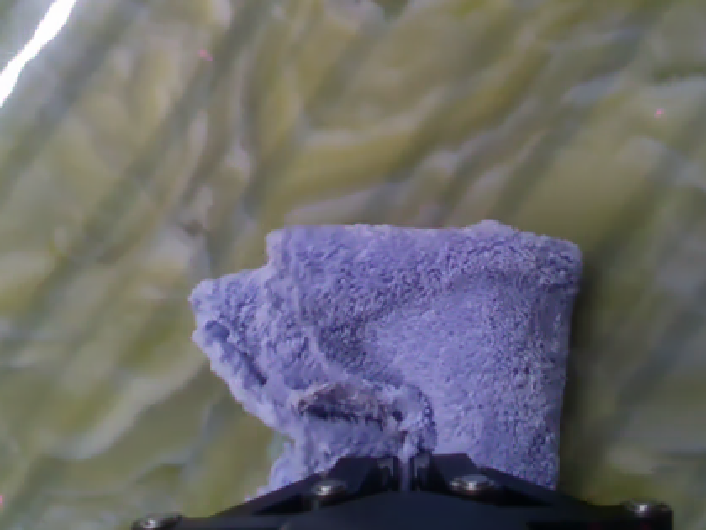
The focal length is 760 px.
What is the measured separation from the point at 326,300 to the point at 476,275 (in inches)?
1.85

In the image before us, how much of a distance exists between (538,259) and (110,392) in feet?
0.555

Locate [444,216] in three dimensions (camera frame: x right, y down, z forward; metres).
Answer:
(0.034, -0.018, 0.283)

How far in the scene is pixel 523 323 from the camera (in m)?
0.233

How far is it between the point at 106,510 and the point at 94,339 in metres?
0.065

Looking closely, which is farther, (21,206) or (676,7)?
(21,206)

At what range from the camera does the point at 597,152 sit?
0.907 ft

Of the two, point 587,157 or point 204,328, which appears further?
point 587,157

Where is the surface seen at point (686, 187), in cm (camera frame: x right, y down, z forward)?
(12.4, -2.9, 27.3)

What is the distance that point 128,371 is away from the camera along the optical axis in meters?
0.296

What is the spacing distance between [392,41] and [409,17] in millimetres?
11

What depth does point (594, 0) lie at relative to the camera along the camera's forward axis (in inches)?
10.85

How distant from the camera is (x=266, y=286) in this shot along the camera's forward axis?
23.7 centimetres

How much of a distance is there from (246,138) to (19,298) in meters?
0.105

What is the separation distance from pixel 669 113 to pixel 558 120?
4.1 cm

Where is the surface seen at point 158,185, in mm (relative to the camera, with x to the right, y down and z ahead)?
(-73, -30, 294)

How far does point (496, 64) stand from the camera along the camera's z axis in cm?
28.0

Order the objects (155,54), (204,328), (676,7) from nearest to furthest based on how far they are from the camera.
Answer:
1. (204,328)
2. (676,7)
3. (155,54)

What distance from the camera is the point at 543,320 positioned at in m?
0.236

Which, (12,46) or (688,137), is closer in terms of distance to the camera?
(688,137)

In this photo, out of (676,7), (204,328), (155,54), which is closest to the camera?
(204,328)

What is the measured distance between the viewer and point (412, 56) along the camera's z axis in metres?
0.283

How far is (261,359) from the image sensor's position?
0.770 feet
